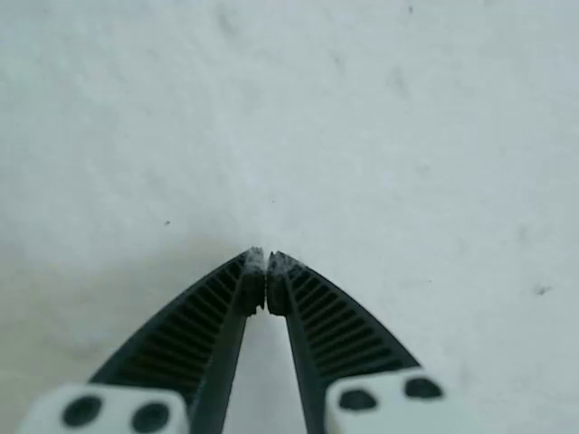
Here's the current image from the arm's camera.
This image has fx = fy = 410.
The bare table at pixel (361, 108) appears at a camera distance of 17.0 cm.
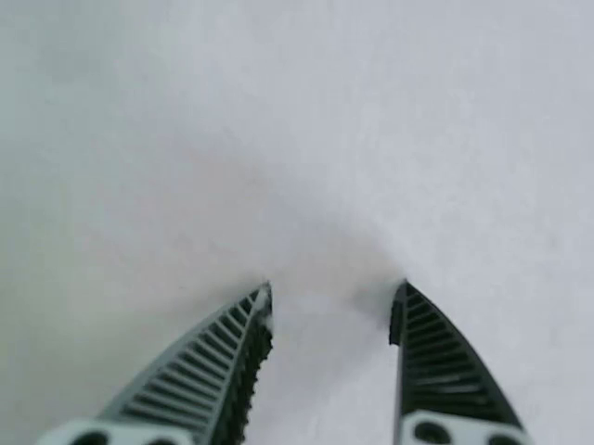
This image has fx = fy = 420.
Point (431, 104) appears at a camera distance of 12.3 cm.
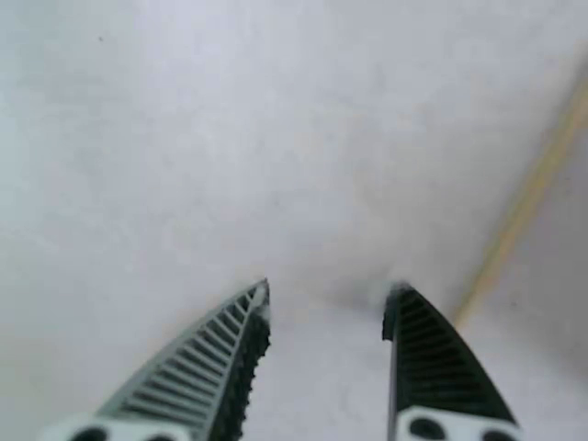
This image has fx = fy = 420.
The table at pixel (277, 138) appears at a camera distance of 12.2 cm.
